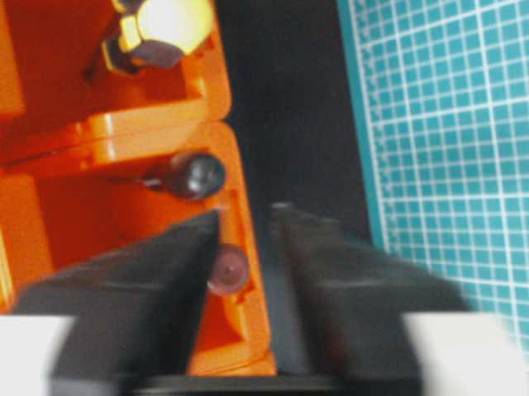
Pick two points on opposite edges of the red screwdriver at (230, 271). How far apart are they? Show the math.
Real span ≈ 1.8 cm
Opposite edges: (223, 294), (239, 249)
Span in pixels = √((239 - 223)² + (294 - 249)²) = 48 px
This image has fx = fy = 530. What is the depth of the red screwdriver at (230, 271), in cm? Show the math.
Depth = focal length × real span / span in pixels = 530 × 1.8 / 48 = 19.9 cm
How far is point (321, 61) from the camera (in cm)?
36.4
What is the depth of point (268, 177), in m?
0.427
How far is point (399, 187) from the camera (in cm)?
33.5
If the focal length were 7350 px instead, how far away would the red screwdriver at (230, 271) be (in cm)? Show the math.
Depth = focal length × real span / span in pixels = 7350 × 1.8 / 48 = 275.6 cm
